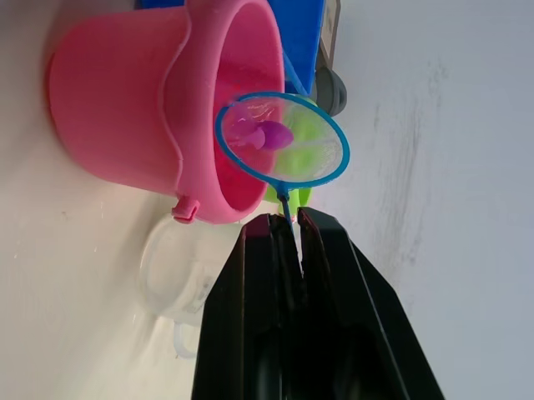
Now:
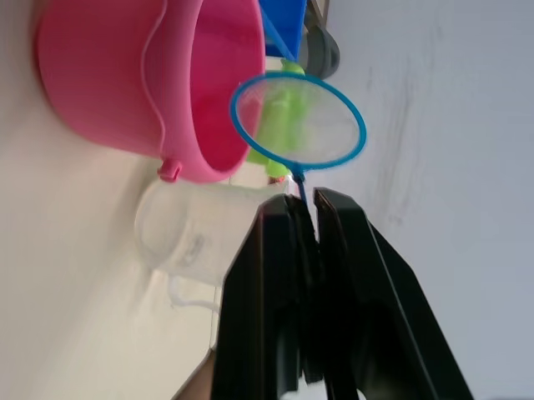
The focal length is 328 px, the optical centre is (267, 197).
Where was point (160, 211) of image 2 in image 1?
[167, 251]
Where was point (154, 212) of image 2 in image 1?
[161, 252]
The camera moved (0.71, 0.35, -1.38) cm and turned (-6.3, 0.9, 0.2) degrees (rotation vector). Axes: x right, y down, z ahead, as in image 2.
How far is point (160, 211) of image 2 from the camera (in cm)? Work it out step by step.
Same point in image 1: (167, 251)
Lens distortion: small
Corrected for the turn = (167, 251) rotated by (6.3, -0.9, -0.2) degrees = (163, 215)
Disparity in y = 215 - 211 = 4 px, too small to triangulate
Depth ≈ 27.7 cm
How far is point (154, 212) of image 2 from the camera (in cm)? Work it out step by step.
Same point in image 1: (161, 252)
Lens distortion: small
Corrected for the turn = (161, 252) rotated by (6.3, -0.9, -0.2) degrees = (157, 216)
Disparity in y = 216 - 212 = 4 px, too small to triangulate
Depth ≈ 27.7 cm
